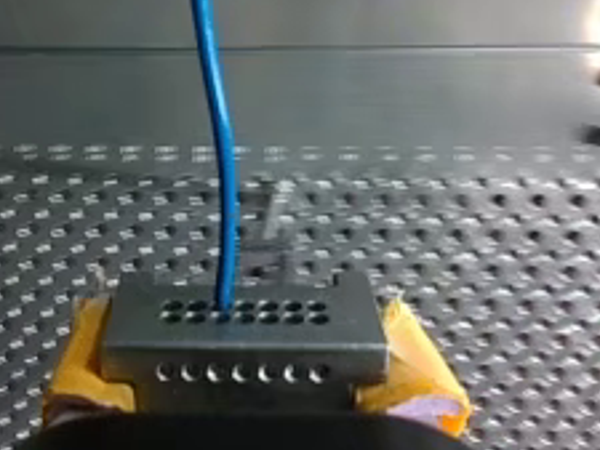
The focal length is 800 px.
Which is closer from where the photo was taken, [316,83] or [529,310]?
[316,83]

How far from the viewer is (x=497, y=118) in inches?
16.87

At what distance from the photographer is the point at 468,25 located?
415 mm

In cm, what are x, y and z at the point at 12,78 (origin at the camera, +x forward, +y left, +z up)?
(42.5, 15.6, 8.0)

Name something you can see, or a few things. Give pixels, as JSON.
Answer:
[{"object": "connector", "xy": [244, 334]}]

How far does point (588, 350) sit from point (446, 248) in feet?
0.33

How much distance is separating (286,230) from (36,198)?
14.3 centimetres

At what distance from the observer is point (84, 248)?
17.84 inches

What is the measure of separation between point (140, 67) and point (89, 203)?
0.08 meters

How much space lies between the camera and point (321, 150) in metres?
0.43

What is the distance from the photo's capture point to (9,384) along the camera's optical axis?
47.7 centimetres

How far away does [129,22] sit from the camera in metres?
0.42

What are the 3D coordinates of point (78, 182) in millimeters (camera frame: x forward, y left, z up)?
(442, 124, 24)

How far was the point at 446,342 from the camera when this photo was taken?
1.530ft

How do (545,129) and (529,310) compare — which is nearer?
(545,129)

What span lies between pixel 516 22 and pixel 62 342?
30.7cm

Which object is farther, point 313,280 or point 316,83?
point 313,280

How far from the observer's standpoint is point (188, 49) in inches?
16.57
